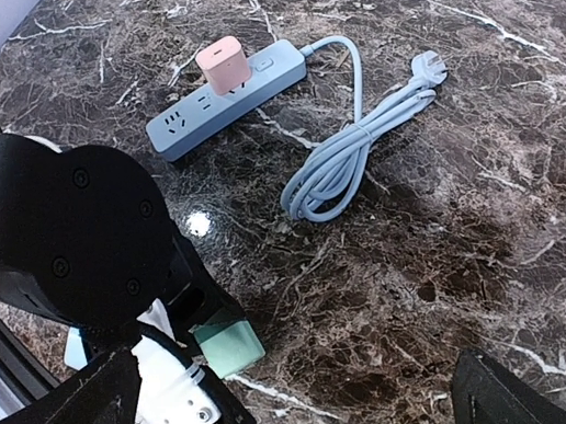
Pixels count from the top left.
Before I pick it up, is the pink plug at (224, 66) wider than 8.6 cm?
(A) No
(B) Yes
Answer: (A)
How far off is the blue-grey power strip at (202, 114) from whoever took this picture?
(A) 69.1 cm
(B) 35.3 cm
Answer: (B)
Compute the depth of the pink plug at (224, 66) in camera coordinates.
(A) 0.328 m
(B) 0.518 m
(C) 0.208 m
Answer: (A)
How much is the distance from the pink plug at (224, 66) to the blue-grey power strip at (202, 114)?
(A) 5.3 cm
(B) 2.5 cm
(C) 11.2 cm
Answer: (A)
